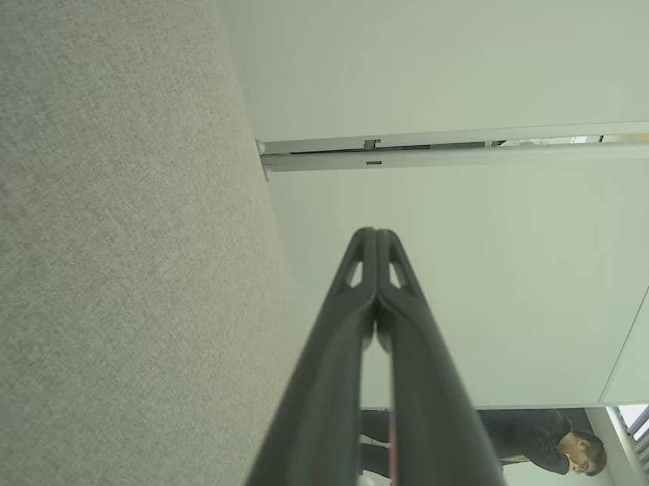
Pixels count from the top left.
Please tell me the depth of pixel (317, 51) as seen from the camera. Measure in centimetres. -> 67.5 centimetres, roughly.
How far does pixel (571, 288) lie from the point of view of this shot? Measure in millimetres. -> It's about 889 millimetres away.
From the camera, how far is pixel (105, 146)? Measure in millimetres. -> Roughly 205 millimetres.
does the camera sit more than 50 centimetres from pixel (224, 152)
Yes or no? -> no
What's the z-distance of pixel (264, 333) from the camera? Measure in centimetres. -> Somewhere near 43.3 centimetres.
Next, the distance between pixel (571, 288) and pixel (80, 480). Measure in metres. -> About 1.021 metres apart.
